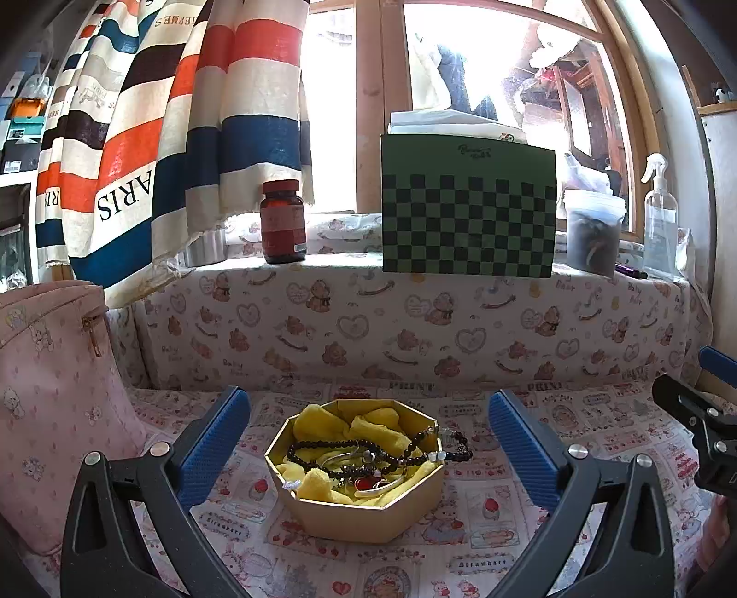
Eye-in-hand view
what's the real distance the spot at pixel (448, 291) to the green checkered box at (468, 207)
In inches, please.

3.6

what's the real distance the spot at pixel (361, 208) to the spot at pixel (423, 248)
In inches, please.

8.2

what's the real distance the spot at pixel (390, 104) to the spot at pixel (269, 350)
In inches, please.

16.4

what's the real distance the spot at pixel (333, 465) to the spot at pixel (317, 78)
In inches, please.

23.1

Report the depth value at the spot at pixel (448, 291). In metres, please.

0.284

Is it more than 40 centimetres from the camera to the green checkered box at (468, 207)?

no

